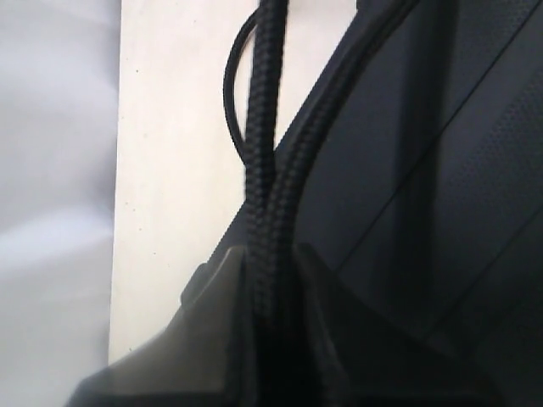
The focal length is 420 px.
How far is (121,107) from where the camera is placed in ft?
1.368

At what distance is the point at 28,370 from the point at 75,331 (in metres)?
0.045

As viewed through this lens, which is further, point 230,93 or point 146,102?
point 146,102

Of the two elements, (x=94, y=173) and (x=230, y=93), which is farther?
(x=94, y=173)

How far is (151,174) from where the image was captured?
1.226 ft

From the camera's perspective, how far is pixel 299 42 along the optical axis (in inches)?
10.28

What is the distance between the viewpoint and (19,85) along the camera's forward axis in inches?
13.68

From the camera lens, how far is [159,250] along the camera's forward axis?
36.1cm

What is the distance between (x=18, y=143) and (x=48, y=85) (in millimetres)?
57

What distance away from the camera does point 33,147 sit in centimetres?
35.6

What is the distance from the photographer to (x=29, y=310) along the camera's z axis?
1.143 feet

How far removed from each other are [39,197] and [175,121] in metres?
0.133

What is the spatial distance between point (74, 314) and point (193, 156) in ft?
0.600

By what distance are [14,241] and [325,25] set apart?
29.4 cm

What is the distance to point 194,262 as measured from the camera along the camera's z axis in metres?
0.329

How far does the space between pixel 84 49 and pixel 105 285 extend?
0.723 feet

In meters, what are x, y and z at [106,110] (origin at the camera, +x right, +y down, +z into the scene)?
(-0.157, -0.071, 0.404)

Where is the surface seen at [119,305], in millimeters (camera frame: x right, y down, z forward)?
(-143, 115, 399)

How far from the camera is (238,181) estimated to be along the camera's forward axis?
11.76 inches

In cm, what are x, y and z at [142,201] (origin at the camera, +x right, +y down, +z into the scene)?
(-11.7, 1.5, 38.2)
